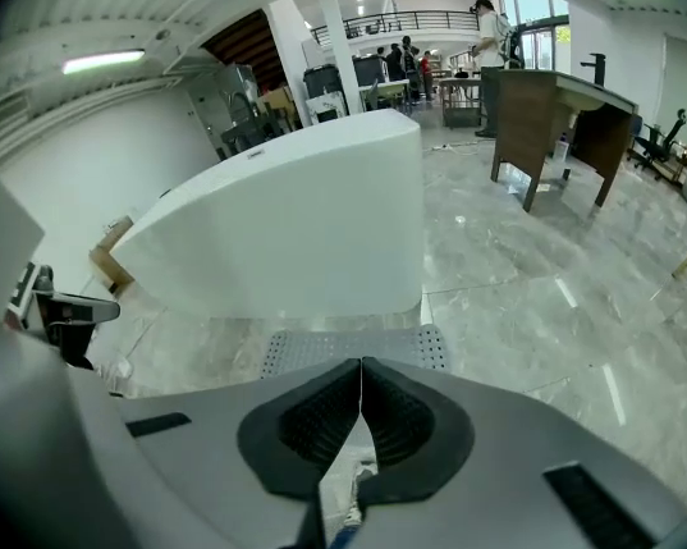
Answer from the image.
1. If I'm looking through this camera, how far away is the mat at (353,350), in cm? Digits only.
63.3
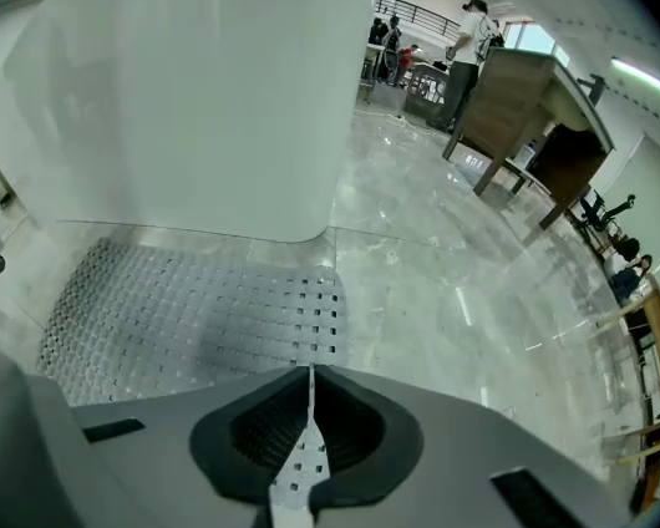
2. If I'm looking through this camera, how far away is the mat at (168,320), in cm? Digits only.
23.5
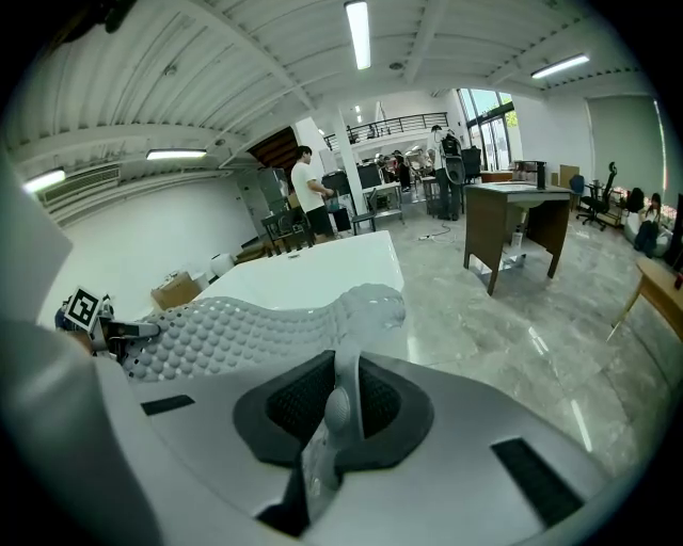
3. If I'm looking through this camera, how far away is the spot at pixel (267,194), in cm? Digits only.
351.1
